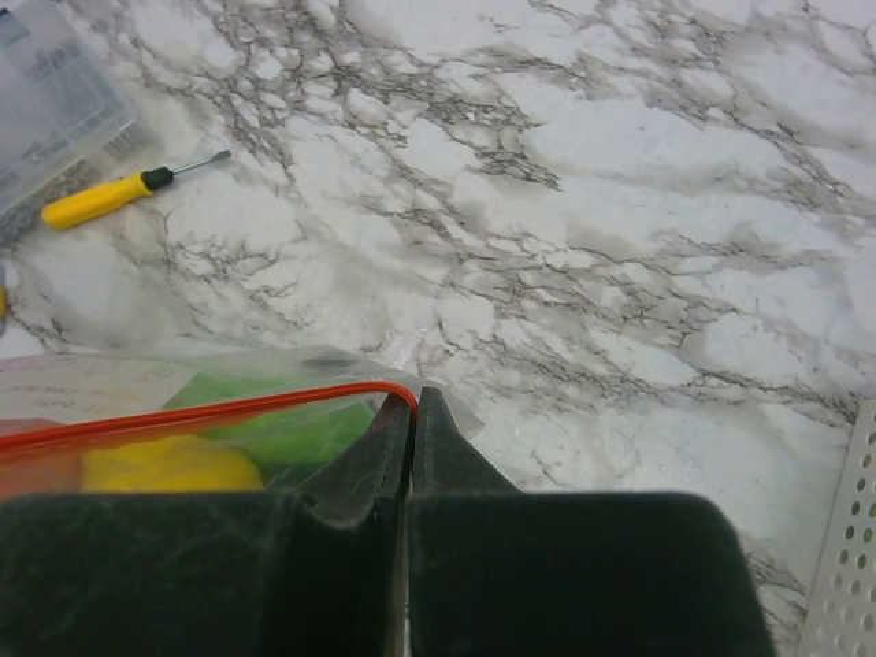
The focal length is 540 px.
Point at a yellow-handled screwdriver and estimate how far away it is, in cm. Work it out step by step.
Position in the image: (107, 197)
Opposite edges: (43, 221), (229, 151)
Apparent size = sqrt((229 - 43)^2 + (221 - 151)^2) = 199 px
Real size: about 14.6 cm
Depth = focal length * real size / apparent size = 540 * 14.6 / 199 = 39.6 cm
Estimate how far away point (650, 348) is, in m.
0.37
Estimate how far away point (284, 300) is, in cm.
38.8
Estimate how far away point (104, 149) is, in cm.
41.6
